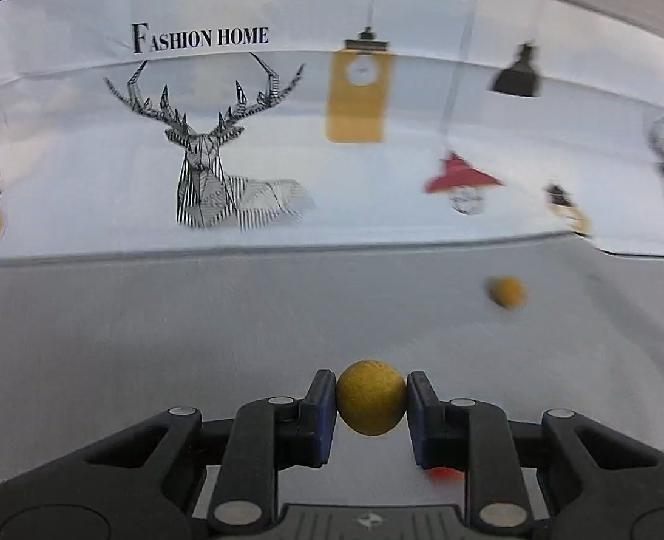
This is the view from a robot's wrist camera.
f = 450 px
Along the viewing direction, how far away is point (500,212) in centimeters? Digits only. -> 41.5
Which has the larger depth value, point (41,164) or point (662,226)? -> point (662,226)
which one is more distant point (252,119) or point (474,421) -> point (252,119)
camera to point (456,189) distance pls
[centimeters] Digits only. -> 42.5
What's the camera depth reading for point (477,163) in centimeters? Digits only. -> 44.5
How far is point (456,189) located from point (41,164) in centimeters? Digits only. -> 41.7
